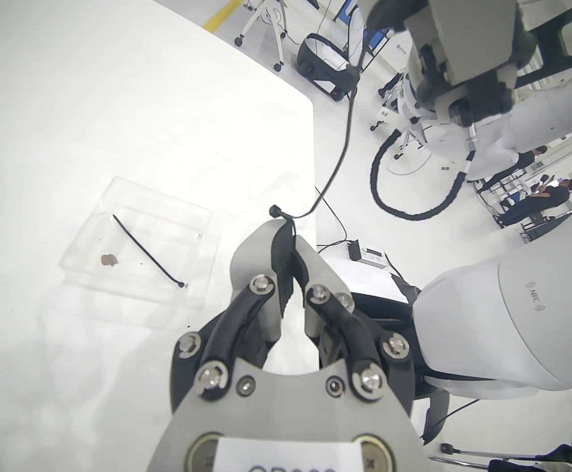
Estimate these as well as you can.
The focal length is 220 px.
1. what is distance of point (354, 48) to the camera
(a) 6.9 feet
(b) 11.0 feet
(a)
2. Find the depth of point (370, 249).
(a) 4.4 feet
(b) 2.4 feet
(a)
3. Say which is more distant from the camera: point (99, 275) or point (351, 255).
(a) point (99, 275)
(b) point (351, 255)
(b)
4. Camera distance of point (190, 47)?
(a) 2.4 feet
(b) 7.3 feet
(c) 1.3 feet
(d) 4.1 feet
(c)
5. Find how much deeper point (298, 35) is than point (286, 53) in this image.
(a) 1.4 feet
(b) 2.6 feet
(a)
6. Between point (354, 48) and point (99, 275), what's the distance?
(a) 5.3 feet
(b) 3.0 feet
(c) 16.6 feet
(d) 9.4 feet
(d)
